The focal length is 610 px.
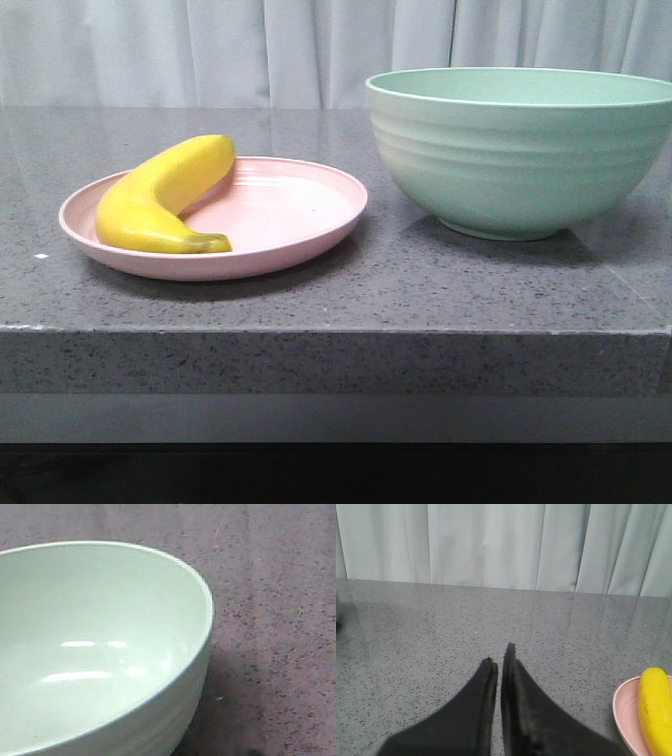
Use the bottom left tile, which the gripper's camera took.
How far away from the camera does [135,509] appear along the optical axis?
70.2 cm

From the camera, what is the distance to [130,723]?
25.8 centimetres

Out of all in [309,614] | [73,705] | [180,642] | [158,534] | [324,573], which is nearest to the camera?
[180,642]

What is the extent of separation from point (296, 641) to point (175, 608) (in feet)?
0.402

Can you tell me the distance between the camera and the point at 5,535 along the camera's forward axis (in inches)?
26.75

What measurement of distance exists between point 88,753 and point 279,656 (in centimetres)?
21.7

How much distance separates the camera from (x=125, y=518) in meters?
0.685

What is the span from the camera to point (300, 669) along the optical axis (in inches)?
16.56

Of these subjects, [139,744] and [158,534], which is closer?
[139,744]

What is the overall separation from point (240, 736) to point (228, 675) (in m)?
0.062

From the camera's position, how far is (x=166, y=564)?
1.215 ft

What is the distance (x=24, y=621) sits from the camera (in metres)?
0.413

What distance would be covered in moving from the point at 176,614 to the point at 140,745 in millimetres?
116

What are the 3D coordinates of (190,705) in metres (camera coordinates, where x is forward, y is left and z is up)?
(0.304, -0.011, -0.038)

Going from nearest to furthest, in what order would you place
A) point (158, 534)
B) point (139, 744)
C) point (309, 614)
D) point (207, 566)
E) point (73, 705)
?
point (139, 744) < point (73, 705) < point (309, 614) < point (207, 566) < point (158, 534)

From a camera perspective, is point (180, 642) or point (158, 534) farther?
point (158, 534)

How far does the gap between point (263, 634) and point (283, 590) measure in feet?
0.224

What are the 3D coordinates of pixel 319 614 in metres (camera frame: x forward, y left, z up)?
(0.476, -0.120, 0.012)

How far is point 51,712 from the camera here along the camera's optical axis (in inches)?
15.55

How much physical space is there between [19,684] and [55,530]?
1.007 ft

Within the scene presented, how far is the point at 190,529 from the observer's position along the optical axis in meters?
0.641

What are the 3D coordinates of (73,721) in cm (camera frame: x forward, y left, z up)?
(38.6, 5.8, -5.7)

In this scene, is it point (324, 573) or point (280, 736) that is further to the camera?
point (324, 573)
